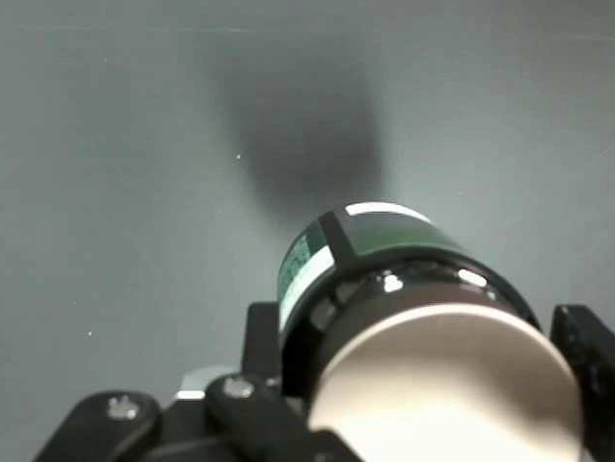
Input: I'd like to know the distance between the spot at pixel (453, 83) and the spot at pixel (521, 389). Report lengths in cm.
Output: 20.5 centimeters
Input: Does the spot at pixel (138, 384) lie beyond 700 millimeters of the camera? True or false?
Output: false
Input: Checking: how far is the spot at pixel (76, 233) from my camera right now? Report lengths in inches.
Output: 12.8 inches
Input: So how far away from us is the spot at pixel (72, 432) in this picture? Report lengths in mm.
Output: 106 millimeters
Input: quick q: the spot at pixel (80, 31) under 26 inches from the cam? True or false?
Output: true
